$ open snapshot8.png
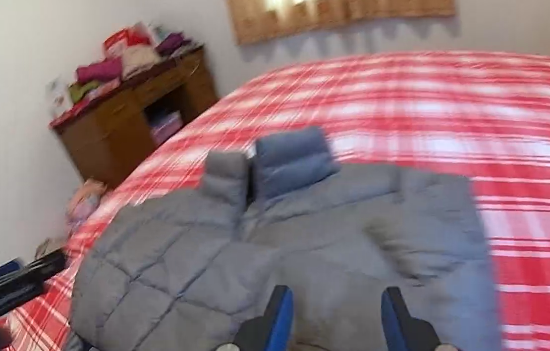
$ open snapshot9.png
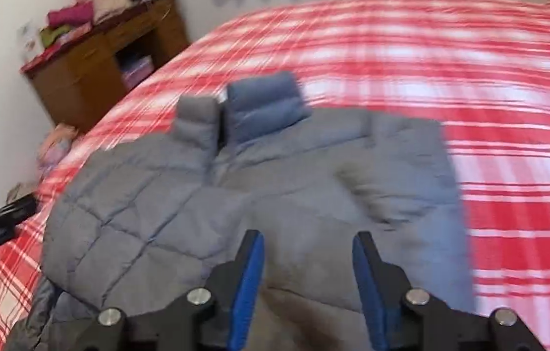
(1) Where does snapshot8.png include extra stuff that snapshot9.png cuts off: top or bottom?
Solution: Top
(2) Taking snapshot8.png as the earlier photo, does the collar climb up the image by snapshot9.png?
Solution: Yes
